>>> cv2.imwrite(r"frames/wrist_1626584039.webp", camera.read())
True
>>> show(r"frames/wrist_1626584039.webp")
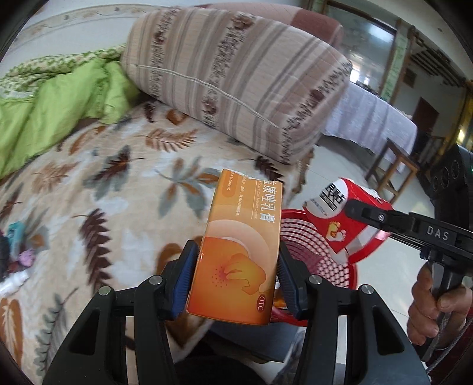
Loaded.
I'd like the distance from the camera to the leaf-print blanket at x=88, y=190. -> Approximately 276 millimeters.
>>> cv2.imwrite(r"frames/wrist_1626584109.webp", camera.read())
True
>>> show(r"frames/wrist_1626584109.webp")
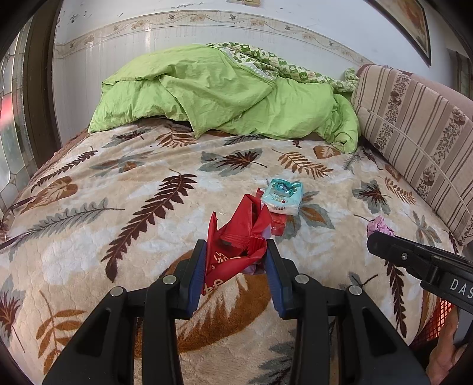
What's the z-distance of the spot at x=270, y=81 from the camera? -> Around 560 millimeters.
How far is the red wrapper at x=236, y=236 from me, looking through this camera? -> Close to 118 millimeters.
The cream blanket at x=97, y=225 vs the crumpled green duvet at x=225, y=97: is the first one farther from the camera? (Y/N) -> N
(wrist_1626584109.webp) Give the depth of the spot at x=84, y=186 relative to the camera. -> That's 273 millimeters.
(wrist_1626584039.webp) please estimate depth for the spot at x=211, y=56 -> 366 millimeters from the camera.
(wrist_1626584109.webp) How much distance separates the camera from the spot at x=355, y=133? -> Roughly 566 millimeters.
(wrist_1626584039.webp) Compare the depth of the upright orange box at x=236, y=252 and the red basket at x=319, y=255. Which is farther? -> The red basket lies farther out.
